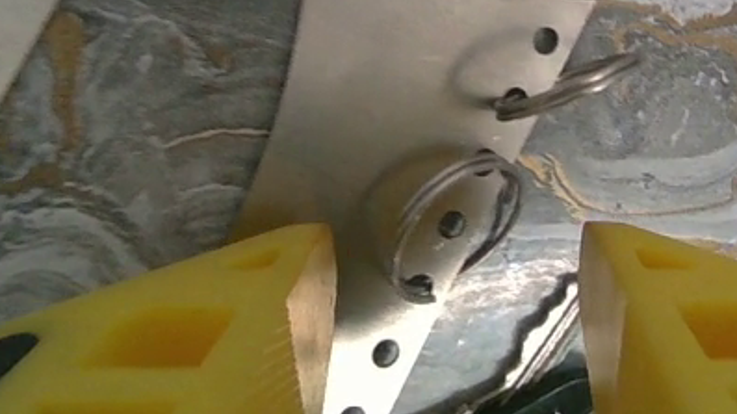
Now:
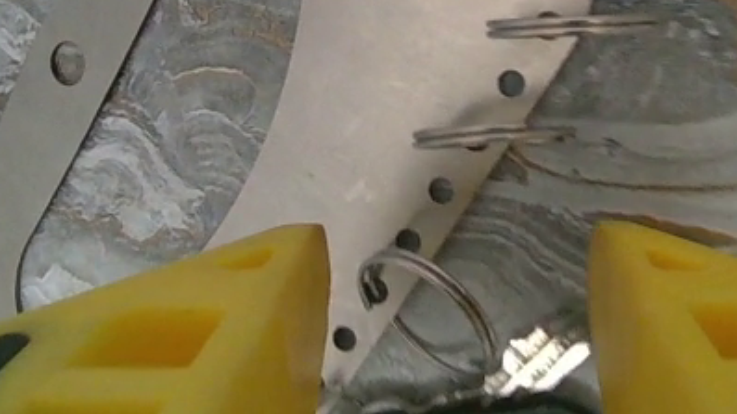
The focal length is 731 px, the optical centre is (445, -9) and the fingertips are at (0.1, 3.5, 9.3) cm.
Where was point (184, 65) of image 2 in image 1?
[185, 128]
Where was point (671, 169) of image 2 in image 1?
[686, 195]
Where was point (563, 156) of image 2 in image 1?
[611, 194]
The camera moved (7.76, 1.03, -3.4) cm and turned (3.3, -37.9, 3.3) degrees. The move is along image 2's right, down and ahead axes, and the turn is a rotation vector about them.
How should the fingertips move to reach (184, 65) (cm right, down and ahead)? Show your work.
Same point in image 1: (185, 128)
Lens distortion: small
Corrected for the turn = (185, 128) rotated by (-3.3, 37.9, -3.3) degrees = (697, 173)
Parallax in x = 697 - 184 = 513 px
Pixels from centre = 697 - 445 = 252 px
Depth = (focal length * move right - pixels from centre * move ahead) / parallax = (731 * 7.76 - 252 * (-3.4)) / 513 = (5672.56 - (-856.8)) / 513 = 6529.36 / 513 = 12.7 cm
Right of the camera = (x - centre x) * depth / focal length = (184 - 445) * 12.7 / 731 = -4.5 cm
Down from the camera = (y - centre y) * depth / focal length = (65 - (-9)) * 12.7 / 731 = 1.3 cm
From the fingertips = (right, down, depth) - fingertips = (-4.5, 1.3, 12.7) - (0.1, 3.5, 9.3) = (-4.6, -2.2, 3.4) cm
Between the fingers? no
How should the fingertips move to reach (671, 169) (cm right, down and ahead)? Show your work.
Same point in image 1: (686, 195)
Lens distortion: small
Corrected for the turn = (686, 195) rotated by (-3.3, 37.9, -3.3) degrees = (1588, 365)
Parallax in x = 1588 - 671 = 917 px
Pixels from centre = 1588 - 445 = 1143 px
Depth = (focal length * move right - pixels from centre * move ahead) / parallax = (731 * 7.76 - 1143 * (-3.4)) / 917 = (5672.56 - (-3886.2)) / 917 = 9558.76 / 917 = 10.4 cm
Right of the camera = (x - centre x) * depth / focal length = (671 - 445) * 10.4 / 731 = 3.2 cm
Down from the camera = (y - centre y) * depth / focal length = (169 - (-9)) * 10.4 / 731 = 2.5 cm
From the fingertips = (right, down, depth) - fingertips = (3.2, 2.5, 10.4) - (0.1, 3.5, 9.3) = (3.1, -1.0, 1.1) cm
Between the fingers? maybe
